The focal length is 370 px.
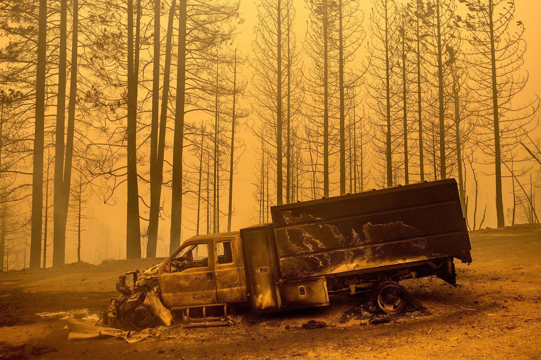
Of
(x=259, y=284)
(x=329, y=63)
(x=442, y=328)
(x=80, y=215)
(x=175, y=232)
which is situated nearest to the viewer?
(x=442, y=328)

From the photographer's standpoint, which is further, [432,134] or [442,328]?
[432,134]

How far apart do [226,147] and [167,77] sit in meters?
4.52

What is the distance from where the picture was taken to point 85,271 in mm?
15297

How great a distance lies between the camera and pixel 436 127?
24734mm

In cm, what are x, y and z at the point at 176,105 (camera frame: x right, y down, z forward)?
(-455, -362, 1788)

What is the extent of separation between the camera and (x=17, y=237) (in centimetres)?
3550

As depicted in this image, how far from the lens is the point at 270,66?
21.0 meters

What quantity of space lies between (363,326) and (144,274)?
15.4 ft

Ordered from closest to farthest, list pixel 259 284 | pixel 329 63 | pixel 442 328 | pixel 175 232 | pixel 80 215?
pixel 442 328, pixel 259 284, pixel 175 232, pixel 329 63, pixel 80 215

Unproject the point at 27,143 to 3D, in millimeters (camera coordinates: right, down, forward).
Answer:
(-14096, -2134, 21406)

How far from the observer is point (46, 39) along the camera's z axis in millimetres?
19922

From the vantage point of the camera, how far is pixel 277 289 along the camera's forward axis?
750 cm

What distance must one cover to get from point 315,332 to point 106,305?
236 inches

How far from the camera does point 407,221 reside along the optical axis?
288 inches

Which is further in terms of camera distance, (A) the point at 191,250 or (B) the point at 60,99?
(B) the point at 60,99

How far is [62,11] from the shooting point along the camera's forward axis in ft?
63.4

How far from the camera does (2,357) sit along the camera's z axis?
20.6 ft

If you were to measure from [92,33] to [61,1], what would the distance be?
2.20 metres

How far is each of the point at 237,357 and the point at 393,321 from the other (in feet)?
9.96

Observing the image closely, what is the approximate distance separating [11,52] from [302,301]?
1911 cm

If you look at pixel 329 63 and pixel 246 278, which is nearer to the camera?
pixel 246 278

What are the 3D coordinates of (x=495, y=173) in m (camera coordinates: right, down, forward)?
(13.72, -0.41, 22.48)
